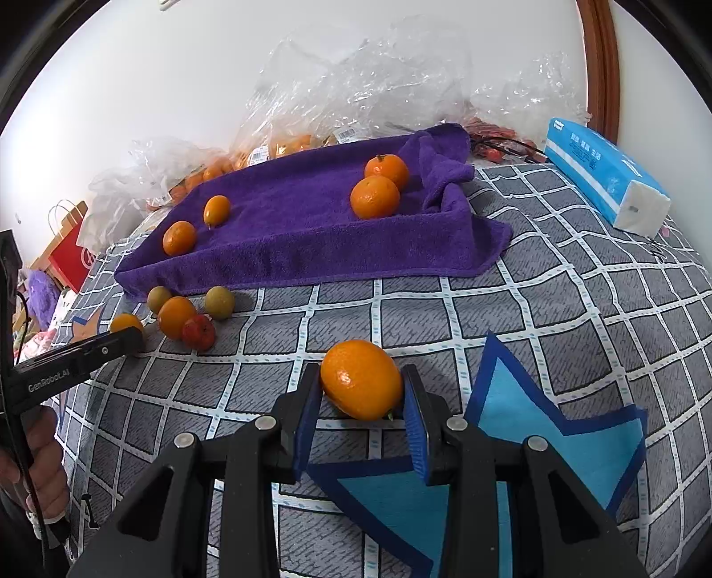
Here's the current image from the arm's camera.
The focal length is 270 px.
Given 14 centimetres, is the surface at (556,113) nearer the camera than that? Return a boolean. False
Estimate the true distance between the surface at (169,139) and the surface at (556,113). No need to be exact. 65 centimetres.
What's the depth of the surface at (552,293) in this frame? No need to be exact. 13 centimetres.
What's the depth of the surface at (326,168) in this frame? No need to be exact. 31 centimetres.
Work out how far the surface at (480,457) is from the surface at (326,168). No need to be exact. 34 centimetres.
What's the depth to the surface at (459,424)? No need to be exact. 7 centimetres.
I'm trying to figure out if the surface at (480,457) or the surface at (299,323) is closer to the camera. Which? The surface at (480,457).
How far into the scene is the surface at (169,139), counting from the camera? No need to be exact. 33 centimetres.
